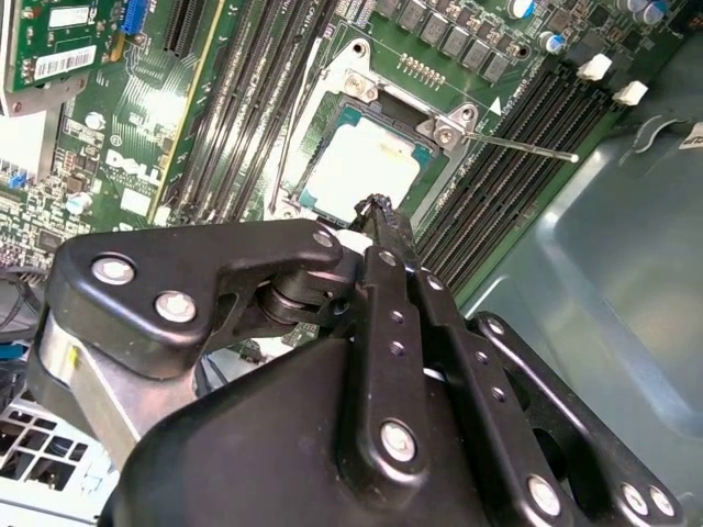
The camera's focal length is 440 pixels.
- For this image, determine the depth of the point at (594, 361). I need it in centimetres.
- 16.1 cm
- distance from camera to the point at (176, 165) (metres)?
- 0.188 m
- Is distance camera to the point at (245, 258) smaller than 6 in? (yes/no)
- yes
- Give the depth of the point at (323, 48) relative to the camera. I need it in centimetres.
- 18.2 cm
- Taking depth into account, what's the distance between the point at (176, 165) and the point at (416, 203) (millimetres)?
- 114 mm
